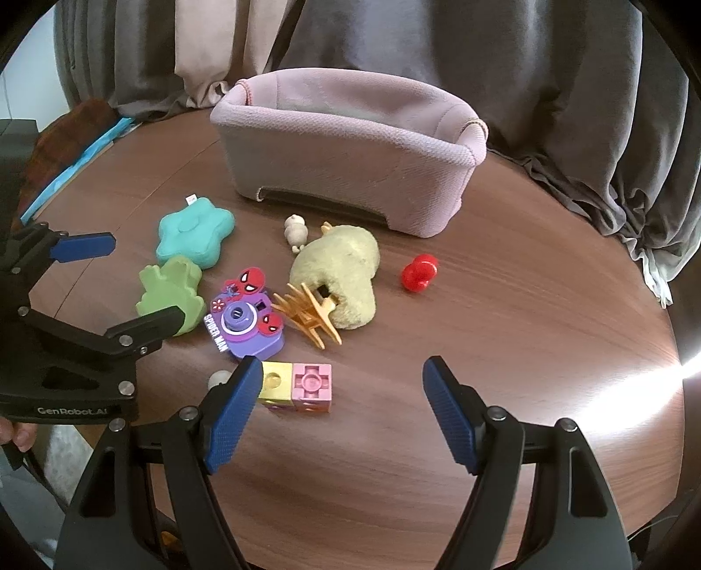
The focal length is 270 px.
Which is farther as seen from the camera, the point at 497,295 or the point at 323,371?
the point at 497,295

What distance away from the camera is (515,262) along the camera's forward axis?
0.784 ft

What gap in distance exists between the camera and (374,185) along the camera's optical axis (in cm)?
19.8

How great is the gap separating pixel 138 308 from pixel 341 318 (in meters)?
0.145

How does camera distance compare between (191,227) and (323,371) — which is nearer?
(323,371)

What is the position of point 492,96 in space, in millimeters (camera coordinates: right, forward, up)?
(244, 311, 312)

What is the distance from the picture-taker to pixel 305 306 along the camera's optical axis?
0.151 metres

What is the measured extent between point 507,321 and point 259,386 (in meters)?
0.199

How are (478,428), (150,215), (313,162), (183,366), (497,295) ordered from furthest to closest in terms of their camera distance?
(150,215), (497,295), (313,162), (183,366), (478,428)

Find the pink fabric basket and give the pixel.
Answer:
[351, 145]

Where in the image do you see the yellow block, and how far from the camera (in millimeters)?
(275,386), 126 millimeters

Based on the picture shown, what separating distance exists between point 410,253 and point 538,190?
1.073 feet

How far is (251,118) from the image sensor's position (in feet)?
0.539

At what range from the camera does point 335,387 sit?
16.2 centimetres

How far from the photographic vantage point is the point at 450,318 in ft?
0.645

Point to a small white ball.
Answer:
[219,378]

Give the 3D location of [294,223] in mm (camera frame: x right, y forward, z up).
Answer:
(-41, 219, 52)

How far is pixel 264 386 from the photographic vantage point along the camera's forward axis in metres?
0.124

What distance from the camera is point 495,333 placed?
191mm

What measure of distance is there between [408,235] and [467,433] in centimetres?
20.5
